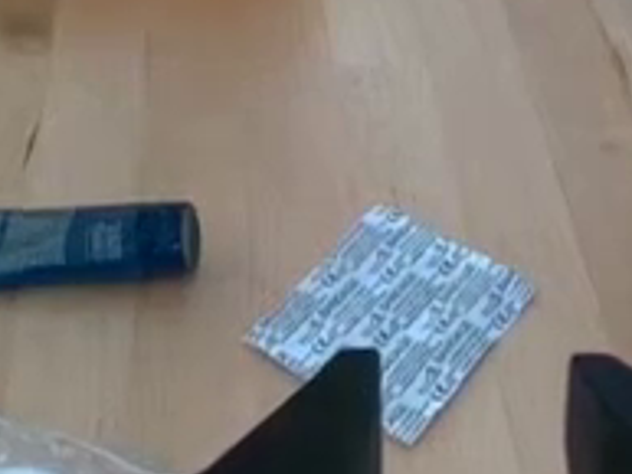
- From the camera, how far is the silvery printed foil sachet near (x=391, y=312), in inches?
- 16.9 in
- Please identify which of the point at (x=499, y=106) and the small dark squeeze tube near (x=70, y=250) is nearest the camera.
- the small dark squeeze tube near (x=70, y=250)
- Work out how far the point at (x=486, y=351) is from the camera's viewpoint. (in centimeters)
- 41.5 cm
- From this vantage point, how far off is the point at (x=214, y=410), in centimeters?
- 40.4 cm
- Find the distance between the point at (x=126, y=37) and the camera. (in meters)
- 0.551 m
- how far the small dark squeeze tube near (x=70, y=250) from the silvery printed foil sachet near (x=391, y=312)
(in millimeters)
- 131 mm
